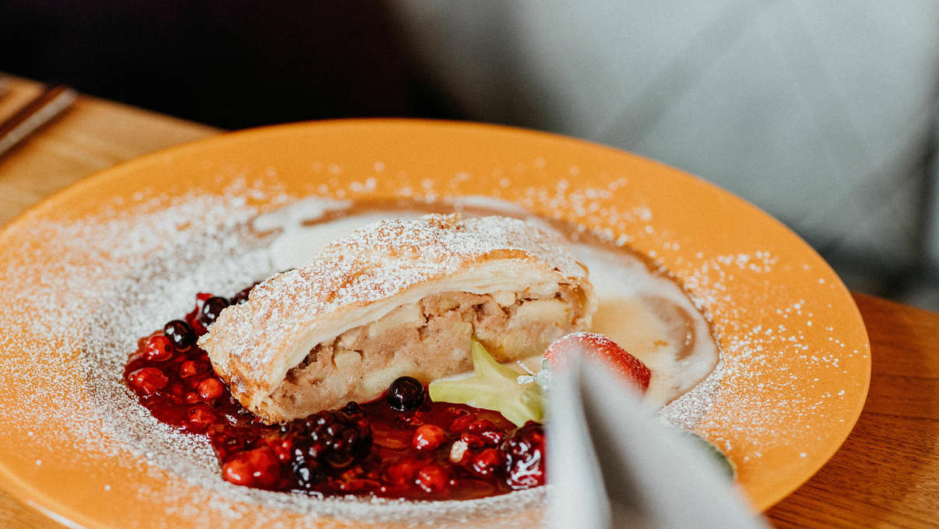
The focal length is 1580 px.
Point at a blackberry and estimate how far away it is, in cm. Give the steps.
Location: (328, 444)
Endpoints: (291, 469), (366, 420)
Size in the image = √((366 - 291)² + (469 - 420)²) = 90 px
True size ≈ 2.6 cm
Distance from the camera = focal length · true size / size in the image = 1580 · 2.6 / 90 = 45.6 cm
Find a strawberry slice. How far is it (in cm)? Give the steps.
Location: (601, 355)
Endpoints: (554, 341), (651, 372)
Size in the image = √((651 - 554)² + (372 - 341)²) = 102 px
True size ≈ 3.2 cm
Distance from the camera = focal length · true size / size in the image = 1580 · 3.2 / 102 = 49.6 cm
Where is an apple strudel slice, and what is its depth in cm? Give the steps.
Location: (397, 313)
Endpoints: (213, 362), (582, 265)
Size in the image = √((582 - 213)² + (362 - 265)²) = 382 px
True size ≈ 12.6 cm
Distance from the camera = focal length · true size / size in the image = 1580 · 12.6 / 382 = 52.1 cm
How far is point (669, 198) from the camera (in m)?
0.576
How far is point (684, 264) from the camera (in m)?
0.550
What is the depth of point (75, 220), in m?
0.559
